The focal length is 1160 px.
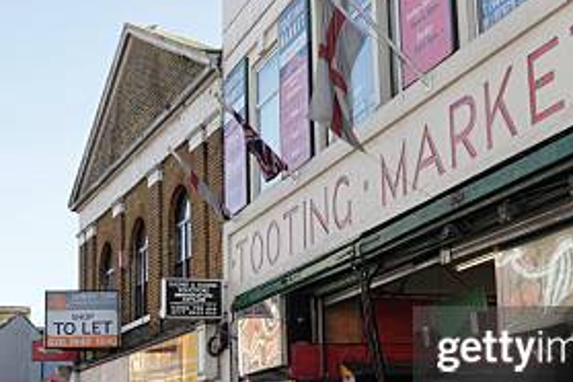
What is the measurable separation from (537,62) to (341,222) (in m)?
4.65

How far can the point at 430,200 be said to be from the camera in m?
11.9

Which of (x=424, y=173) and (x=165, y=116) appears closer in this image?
(x=424, y=173)

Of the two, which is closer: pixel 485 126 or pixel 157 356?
pixel 485 126

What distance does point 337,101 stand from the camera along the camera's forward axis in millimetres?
12226

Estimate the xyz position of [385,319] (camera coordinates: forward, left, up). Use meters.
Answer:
(16.15, -1.38, -1.79)

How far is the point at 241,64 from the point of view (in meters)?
18.8

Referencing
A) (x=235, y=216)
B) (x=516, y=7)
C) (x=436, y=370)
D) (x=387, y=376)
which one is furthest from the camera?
(x=235, y=216)

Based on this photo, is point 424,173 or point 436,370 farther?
point 424,173

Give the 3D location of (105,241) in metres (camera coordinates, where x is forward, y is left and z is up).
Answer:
(29.84, 4.64, -1.29)

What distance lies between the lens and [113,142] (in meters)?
29.2

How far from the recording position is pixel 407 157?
41.2ft

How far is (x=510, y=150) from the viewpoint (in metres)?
10.4

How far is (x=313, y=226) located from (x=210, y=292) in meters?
4.29

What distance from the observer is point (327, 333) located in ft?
53.4

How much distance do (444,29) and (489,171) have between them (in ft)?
6.52

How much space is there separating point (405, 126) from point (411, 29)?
1.07 meters

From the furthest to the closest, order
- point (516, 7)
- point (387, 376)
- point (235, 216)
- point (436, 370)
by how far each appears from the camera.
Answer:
point (235, 216) > point (387, 376) > point (516, 7) > point (436, 370)

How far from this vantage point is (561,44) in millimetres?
9698

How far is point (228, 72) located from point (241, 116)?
1.71 metres

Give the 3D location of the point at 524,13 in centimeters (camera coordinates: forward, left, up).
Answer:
(1023, -209, 156)

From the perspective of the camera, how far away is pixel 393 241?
12562mm

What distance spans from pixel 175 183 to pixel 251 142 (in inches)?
328
